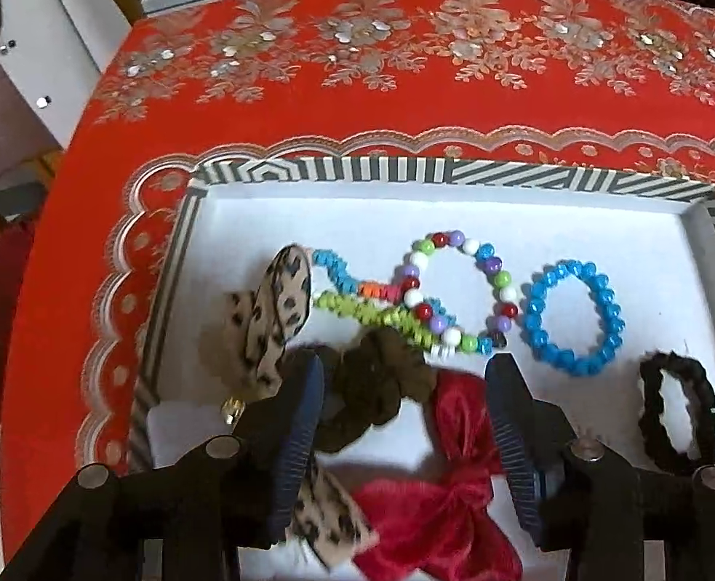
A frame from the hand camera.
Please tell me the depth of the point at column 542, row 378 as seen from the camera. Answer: 21.1 centimetres
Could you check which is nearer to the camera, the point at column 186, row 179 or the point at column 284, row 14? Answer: the point at column 186, row 179
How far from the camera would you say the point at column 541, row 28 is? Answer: 34.2 centimetres
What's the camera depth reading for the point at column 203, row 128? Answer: 30.8 centimetres
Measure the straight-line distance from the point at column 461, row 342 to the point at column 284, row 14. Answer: 35.3 centimetres
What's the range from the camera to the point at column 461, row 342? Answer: 21.4 centimetres
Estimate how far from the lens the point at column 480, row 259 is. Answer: 23.9 centimetres
